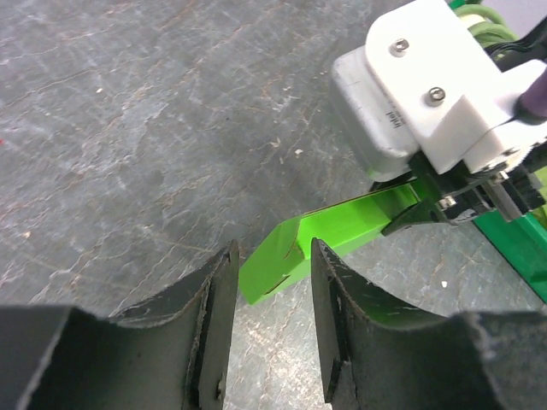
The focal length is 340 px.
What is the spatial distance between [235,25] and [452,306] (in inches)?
14.71

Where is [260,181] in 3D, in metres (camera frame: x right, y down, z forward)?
(-0.017, -0.022, 0.304)

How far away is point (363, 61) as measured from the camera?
108 mm

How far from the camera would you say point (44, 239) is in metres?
0.22

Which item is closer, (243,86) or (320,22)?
(243,86)

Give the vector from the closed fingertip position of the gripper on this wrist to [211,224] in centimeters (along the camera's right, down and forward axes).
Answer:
(-5.2, -0.4, 12.3)

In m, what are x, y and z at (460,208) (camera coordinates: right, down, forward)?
(0.077, 0.001, 0.141)

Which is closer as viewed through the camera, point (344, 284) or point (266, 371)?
point (344, 284)

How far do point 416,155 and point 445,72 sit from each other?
0.085 ft

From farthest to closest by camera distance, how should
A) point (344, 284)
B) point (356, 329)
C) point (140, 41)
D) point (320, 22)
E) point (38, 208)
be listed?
point (320, 22) > point (140, 41) > point (38, 208) > point (344, 284) > point (356, 329)

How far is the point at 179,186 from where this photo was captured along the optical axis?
0.27 m

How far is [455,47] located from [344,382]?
3.97 inches

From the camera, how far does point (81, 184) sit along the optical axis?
0.800ft

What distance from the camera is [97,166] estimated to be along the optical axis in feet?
0.83

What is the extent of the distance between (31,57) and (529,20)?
716mm

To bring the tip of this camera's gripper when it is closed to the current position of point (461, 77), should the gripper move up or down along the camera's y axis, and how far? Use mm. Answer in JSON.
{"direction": "up", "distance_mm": 58}

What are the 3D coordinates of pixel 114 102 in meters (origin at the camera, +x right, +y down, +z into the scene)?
(-0.137, -0.085, 0.276)

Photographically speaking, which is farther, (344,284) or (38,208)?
(38,208)

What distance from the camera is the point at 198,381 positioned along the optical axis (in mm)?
80

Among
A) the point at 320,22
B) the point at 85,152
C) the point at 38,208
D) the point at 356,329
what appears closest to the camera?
the point at 356,329

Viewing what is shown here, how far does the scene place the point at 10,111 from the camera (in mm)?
243

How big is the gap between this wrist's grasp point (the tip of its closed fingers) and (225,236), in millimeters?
130

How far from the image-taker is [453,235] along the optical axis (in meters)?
0.38

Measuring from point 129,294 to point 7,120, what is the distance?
154 millimetres

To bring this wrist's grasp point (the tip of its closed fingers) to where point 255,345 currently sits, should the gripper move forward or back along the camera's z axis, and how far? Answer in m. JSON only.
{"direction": "forward", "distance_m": 0.102}

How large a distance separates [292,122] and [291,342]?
0.685 ft

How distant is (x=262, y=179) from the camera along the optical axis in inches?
12.01
